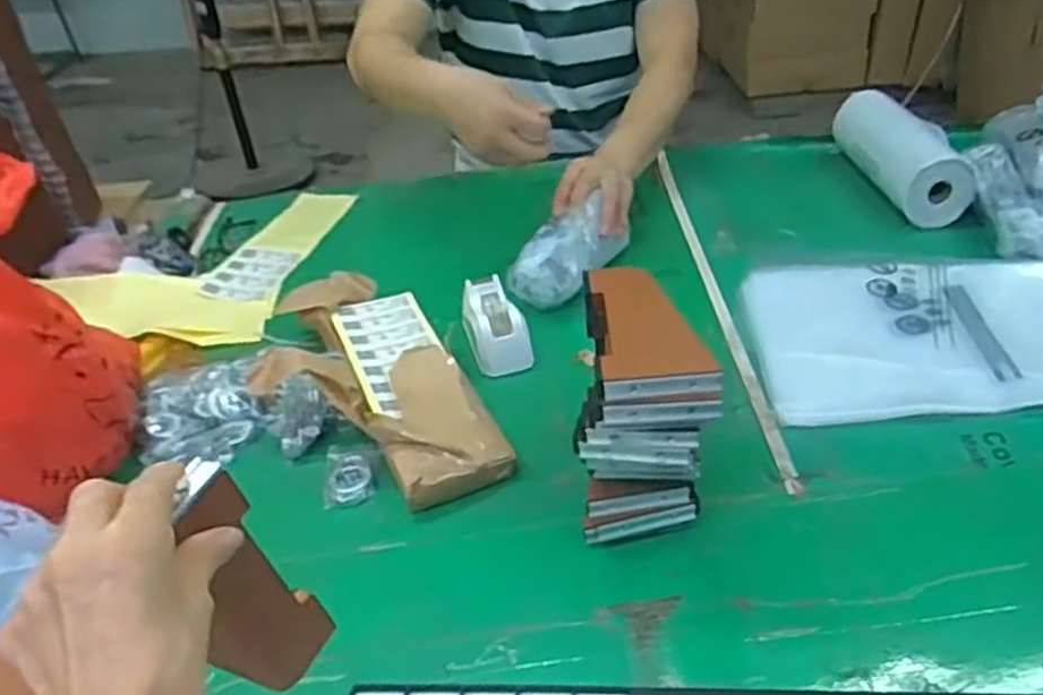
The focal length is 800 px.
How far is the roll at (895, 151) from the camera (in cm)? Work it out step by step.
Opposite edges: (847, 97), (963, 215)
Actual size ≈ 22.6 cm
Size in pixels = √((963 − 847)² + (215 − 97)²) = 165 px
Distance from the camera = focal length × actual size ÷ size in pixels = 800 × 22.6 ÷ 165 = 109.6 cm
